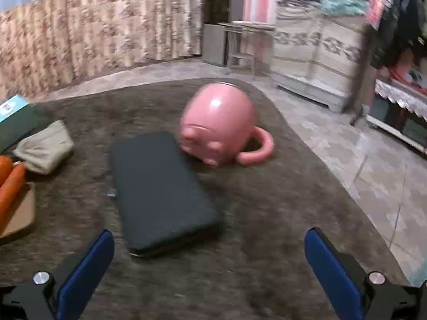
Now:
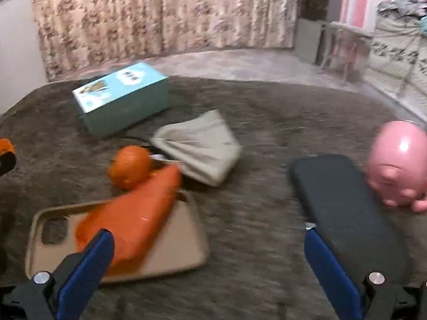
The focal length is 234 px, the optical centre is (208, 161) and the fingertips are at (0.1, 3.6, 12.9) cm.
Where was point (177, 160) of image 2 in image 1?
[25, 161]
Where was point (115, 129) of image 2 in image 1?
out of view
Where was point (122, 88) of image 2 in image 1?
out of view
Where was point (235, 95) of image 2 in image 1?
[87, 105]
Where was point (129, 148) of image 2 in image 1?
out of view
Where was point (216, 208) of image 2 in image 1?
[50, 190]
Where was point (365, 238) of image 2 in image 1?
[160, 194]
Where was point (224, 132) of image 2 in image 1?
[63, 135]
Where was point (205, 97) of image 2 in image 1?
[63, 112]
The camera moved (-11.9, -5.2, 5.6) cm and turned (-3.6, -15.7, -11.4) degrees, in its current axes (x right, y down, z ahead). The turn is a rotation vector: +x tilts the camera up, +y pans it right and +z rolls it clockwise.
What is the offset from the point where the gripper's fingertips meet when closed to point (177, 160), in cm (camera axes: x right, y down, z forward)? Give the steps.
Same point in image 1: (25, 161)
Lens distortion: too large to triangulate
Depth by eye ~ 21.3 cm
Right of the camera = (x - centre x) * depth / focal length = (177 - 208) * 21.3 / 234 = -2.8 cm
Down from the camera = (y - centre y) * depth / focal length = (160 - 161) * 21.3 / 234 = -0.1 cm
From the fingertips = (right, down, depth) - fingertips = (-2.8, -0.1, 21.3) - (0.1, 3.6, 12.9) = (-2.9, -3.7, 8.4) cm
Between the fingers? no
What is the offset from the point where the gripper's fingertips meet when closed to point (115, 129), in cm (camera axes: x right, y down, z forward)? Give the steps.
Same point in image 1: out of view, so can't triangulate
Depth by eye ~ 27.0 cm
Right of the camera ~ -11.5 cm
Down from the camera ~ -3.9 cm
From the fingertips = (right, down, depth) - fingertips = (-11.5, -3.9, 27.0) - (0.1, 3.6, 12.9) = (-11.6, -7.5, 14.1) cm
Between the fingers? no
